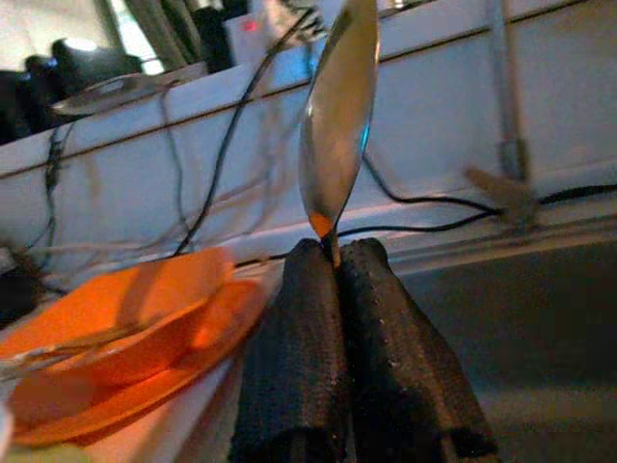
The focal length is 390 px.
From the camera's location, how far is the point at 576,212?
395 mm

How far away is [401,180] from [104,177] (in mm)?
387

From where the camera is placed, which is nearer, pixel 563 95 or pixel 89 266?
pixel 563 95

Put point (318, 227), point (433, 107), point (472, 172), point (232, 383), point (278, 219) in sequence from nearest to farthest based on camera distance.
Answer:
point (318, 227)
point (232, 383)
point (472, 172)
point (433, 107)
point (278, 219)

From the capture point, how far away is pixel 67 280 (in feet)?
1.859

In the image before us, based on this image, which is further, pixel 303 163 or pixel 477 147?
pixel 477 147

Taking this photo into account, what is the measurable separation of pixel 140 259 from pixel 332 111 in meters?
0.496

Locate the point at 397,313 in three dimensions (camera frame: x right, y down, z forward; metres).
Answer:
(0.016, 0.016, 0.069)

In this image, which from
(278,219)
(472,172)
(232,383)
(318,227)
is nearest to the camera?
(318,227)

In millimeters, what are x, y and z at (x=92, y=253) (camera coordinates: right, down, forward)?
(-317, 38, 553)

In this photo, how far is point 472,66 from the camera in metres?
0.393

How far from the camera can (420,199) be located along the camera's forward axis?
0.416 m

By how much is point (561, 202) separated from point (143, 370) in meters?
0.443

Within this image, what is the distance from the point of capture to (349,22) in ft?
0.342

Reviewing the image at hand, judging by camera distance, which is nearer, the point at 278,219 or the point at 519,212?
the point at 519,212

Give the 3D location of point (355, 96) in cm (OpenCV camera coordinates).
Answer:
(1.2, -3.4, 10.2)

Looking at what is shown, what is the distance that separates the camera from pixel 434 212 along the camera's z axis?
446mm

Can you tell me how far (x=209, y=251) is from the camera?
1.281 ft

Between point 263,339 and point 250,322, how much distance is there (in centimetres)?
27.3

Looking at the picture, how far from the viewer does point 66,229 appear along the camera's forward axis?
0.554m

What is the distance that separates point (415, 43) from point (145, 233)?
0.412m

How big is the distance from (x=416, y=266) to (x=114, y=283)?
12.30 inches

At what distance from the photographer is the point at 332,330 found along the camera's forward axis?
0.217 ft
